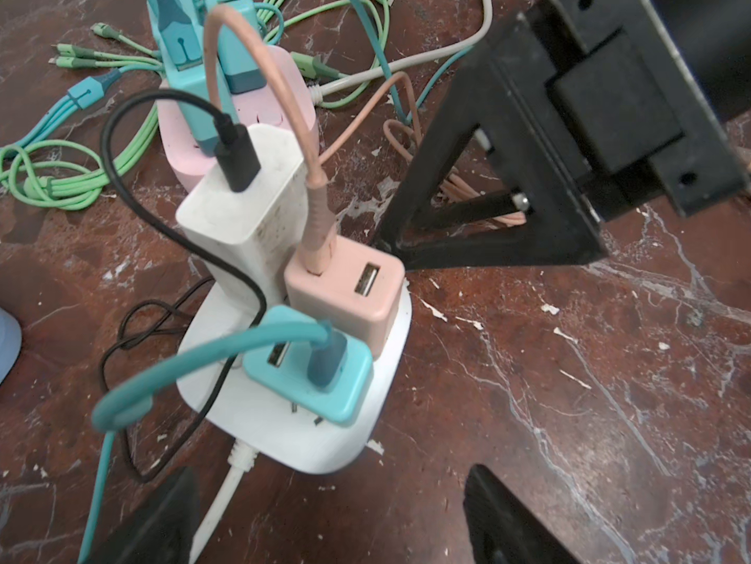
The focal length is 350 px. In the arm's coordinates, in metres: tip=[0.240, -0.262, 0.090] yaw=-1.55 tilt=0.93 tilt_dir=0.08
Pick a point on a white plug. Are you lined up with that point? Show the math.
White plug: at (248, 225)
Spot straight below the gripper: (342, 482)
Gap right in the image ~ -0.026 m
Gap up in the image ~ 0.074 m
Image right, in the arm's axes = (cos(yaw), sin(yaw)) = (cos(-1.55), sin(-1.55)) = (0.021, -1.000)
Image up, in the arm's axes = (-sin(yaw), cos(yaw)) = (1.000, 0.021)
Move = gap right * image right + gap up * image up = -0.026 * (0.021, -1.000) + 0.074 * (1.000, 0.021) = (0.073, 0.028) m
New position = tip + move = (0.240, -0.262) + (0.073, 0.028) = (0.313, -0.234) m
Length of the move = sqrt(0.073**2 + 0.028**2) = 0.078 m
Lined up (within 0.02 m)? 0.078 >= 0.02, so no
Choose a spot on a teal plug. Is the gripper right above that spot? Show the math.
Teal plug: at (321, 376)
Spot straight below the gripper: (342, 482)
Gap right in the image ~ -0.001 m
Gap up in the image ~ 0.026 m
Image right, in the arm's axes = (cos(yaw), sin(yaw)) = (cos(-1.55), sin(-1.55)) = (0.021, -1.000)
Image up, in the arm's axes = (-sin(yaw), cos(yaw)) = (1.000, 0.021)
Move = gap right * image right + gap up * image up = -0.001 * (0.021, -1.000) + 0.026 * (1.000, 0.021) = (0.026, 0.002) m
New position = tip + move = (0.240, -0.262) + (0.026, 0.002) = (0.266, -0.260) m
Length of the move = sqrt(0.026**2 + 0.002**2) = 0.026 m
Lined up (within 0.02 m)? 0.026 >= 0.02, so no
